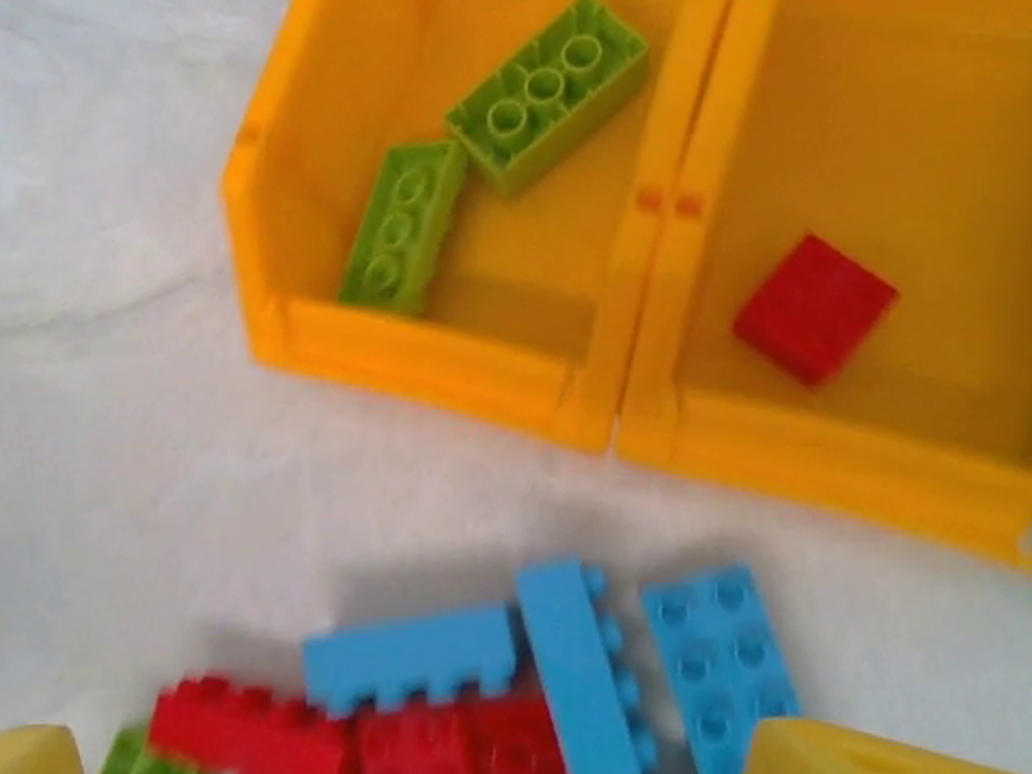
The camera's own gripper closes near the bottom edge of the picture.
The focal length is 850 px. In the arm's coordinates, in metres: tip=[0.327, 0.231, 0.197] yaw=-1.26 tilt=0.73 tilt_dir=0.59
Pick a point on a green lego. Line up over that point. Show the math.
Green lego: at (582, 67)
Spot straight below the gripper: (538, 695)
Offset right in the image ≈ 0.023 m
Offset up in the image ≈ 0.203 m
Image right, in the arm's axes = (cos(yaw), sin(yaw)) = (cos(-1.26), sin(-1.26)) = (0.306, -0.952)
Image up, in the arm's axes = (-sin(yaw), cos(yaw)) = (0.952, 0.306)
Move = offset right × image right + offset up × image up = 0.023 × (0.306, -0.952) + 0.203 × (0.952, 0.306) = (0.200, 0.040) m
Target = tip + move = (0.327, 0.231) + (0.200, 0.040) = (0.527, 0.271) m
Length of the move = √(0.200² + 0.040²) = 0.204 m
Already lined up (within 0.02 m)? 0.204 ≥ 0.02, so no
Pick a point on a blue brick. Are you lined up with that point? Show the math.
Blue brick: at (591, 693)
Spot straight below the gripper: (538, 695)
Offset right in the image ≈ 0.015 m
Offset up in the image ≈ 0.000 m
Image right, in the arm's axes = (cos(yaw), sin(yaw)) = (cos(-1.26), sin(-1.26)) = (0.306, -0.952)
Image up, in the arm's axes = (-sin(yaw), cos(yaw)) = (0.952, 0.306)
Move = offset right × image right + offset up × image up = 0.015 × (0.306, -0.952) + 0.000 × (0.952, 0.306) = (0.005, -0.014) m
Target = tip + move = (0.327, 0.231) + (0.005, -0.014) = (0.332, 0.217) m
Length of the move = √(0.005² + (-0.014)²) = 0.015 m
Lined up (within 0.02 m)? 0.015 < 0.02, so yes
